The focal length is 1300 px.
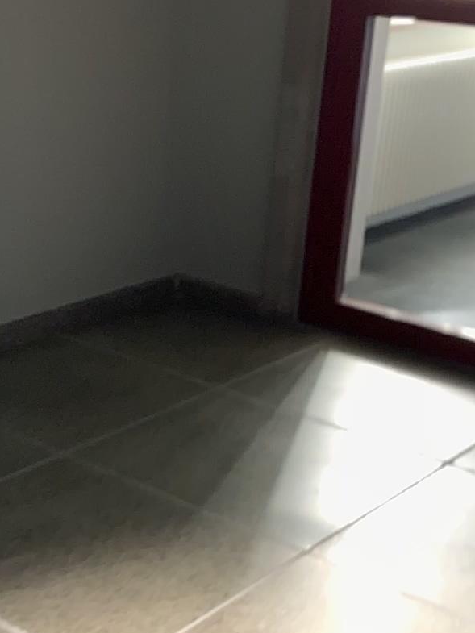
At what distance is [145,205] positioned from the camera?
4.47 m

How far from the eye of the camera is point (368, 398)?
12.5 feet

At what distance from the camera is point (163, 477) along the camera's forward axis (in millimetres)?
3172

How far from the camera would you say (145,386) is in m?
3.73

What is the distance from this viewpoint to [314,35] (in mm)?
4134

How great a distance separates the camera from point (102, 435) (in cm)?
338

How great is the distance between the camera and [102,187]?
4.26m

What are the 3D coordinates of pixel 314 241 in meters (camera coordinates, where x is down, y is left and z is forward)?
(-0.24, -0.25, 4.31)

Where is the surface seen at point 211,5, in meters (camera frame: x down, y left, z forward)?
(-1.02, 0.09, 4.31)

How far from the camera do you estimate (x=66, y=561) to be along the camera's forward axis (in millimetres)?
2748

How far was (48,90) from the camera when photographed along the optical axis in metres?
3.93

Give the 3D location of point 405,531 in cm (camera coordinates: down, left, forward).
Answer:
(50, -38, 302)
